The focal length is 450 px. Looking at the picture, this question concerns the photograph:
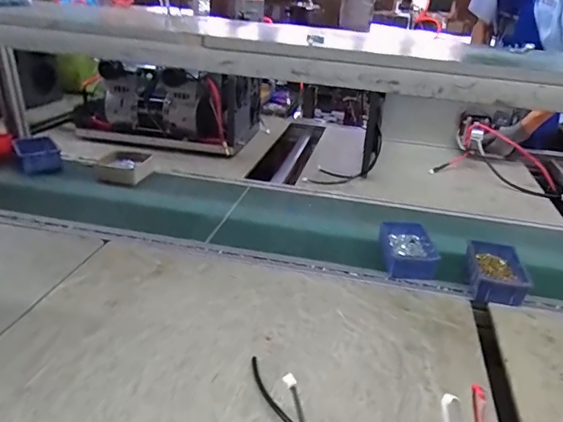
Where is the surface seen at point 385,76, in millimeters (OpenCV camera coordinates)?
(165, -213, 692)

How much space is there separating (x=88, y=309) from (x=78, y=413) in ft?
0.649

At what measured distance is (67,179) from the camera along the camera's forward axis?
3.777ft

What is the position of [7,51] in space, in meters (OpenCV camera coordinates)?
(-0.744, -0.436, 1.276)

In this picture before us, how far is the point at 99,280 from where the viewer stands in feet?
2.631

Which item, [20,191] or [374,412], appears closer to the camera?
[374,412]

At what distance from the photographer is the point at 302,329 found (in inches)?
27.86

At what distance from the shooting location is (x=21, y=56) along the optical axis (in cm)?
157.1

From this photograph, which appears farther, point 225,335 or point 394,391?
point 225,335

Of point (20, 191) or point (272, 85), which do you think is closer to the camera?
point (20, 191)

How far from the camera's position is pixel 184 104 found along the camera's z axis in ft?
4.524

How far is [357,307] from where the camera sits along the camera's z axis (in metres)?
0.763

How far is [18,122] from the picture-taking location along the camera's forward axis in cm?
133.0

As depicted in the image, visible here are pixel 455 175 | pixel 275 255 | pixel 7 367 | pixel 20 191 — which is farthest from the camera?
pixel 455 175

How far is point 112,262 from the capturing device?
85.2cm

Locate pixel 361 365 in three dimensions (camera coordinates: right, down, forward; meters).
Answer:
(0.116, 0.224, 0.637)

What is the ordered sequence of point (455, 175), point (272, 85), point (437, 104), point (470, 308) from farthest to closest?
1. point (272, 85)
2. point (437, 104)
3. point (455, 175)
4. point (470, 308)

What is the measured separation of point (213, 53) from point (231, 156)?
0.631m

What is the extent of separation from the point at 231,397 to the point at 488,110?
147.4 centimetres

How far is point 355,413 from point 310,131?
139.1cm

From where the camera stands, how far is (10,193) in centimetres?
108.4

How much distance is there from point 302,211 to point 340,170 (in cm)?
29.5

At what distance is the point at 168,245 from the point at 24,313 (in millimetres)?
274
